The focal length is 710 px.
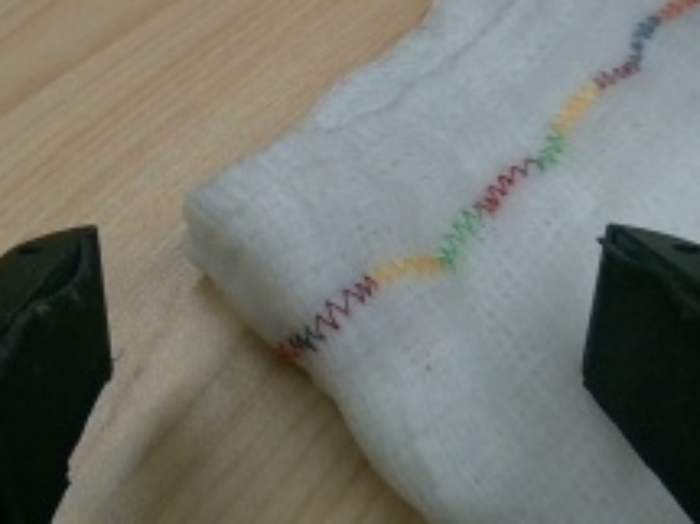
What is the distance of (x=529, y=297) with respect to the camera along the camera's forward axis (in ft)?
0.345

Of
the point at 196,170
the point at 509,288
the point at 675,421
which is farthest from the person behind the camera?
the point at 196,170

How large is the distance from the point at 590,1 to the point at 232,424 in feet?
0.363

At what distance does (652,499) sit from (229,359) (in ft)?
0.219

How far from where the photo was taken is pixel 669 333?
3.27 inches

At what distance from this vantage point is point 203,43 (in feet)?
0.494

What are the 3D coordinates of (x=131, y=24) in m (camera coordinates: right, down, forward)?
(-0.047, -0.051, 0.152)

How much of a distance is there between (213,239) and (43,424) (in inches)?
1.37

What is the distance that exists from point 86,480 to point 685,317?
88 mm

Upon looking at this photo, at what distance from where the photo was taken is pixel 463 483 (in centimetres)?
10.1

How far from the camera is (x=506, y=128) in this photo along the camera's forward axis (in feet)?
0.401

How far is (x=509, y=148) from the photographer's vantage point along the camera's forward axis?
0.393ft

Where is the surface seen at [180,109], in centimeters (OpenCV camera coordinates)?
(-3.4, -3.1, 14.2)

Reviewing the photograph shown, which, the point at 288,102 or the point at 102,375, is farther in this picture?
the point at 288,102

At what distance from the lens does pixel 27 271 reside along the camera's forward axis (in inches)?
3.31

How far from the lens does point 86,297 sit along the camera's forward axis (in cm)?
9.1

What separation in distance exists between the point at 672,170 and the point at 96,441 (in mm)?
106

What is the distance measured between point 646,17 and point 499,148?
0.056 m

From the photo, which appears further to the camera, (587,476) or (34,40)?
(34,40)

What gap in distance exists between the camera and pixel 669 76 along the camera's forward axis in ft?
0.472

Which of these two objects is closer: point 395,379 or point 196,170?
point 395,379

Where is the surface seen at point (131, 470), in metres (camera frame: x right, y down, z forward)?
(-0.035, 0.033, 0.109)

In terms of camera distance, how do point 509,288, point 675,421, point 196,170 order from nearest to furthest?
point 675,421 → point 509,288 → point 196,170
